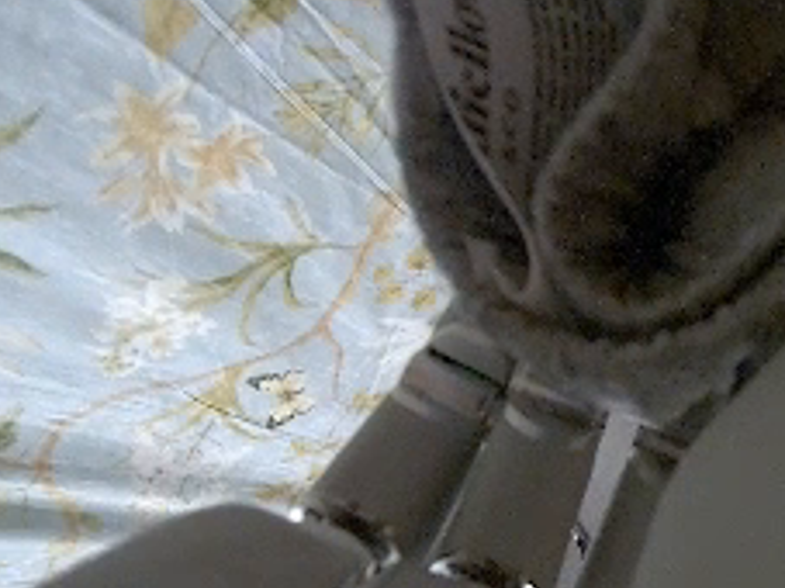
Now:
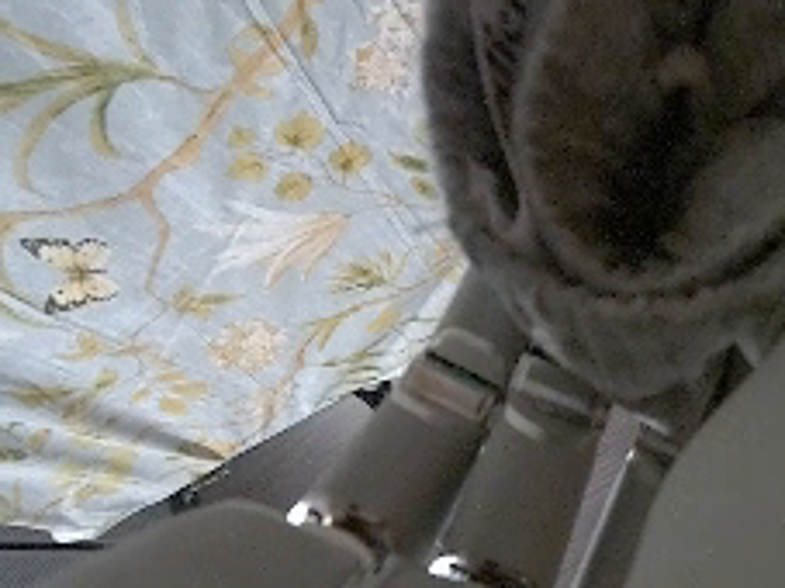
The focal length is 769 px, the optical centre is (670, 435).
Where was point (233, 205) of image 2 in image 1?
[384, 322]
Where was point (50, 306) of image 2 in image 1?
[271, 423]
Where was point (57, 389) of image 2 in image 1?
[282, 485]
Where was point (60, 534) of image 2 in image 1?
out of view
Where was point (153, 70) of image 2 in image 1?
[317, 242]
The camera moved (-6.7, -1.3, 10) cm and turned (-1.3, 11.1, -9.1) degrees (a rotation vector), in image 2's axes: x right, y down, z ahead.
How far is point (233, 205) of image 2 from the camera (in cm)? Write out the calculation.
Same point in image 1: (384, 322)
Lens distortion: small, but non-square pixels can throw off triangulation
Depth ≈ 55.5 cm
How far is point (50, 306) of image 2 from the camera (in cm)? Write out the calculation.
Same point in image 1: (271, 423)
Lens distortion: small, but non-square pixels can throw off triangulation
Depth ≈ 55.0 cm
